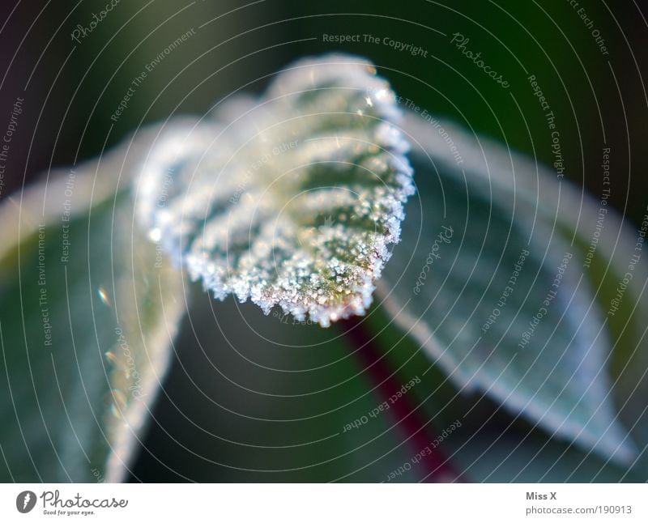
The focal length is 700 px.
Is the blurred leaf at <505, 287>'s width bigger than 2 inches? Write 1 for yes and 0 for no.
0
How far is the plant stem at <399, 406> from where the picture was taken?
2.3 inches
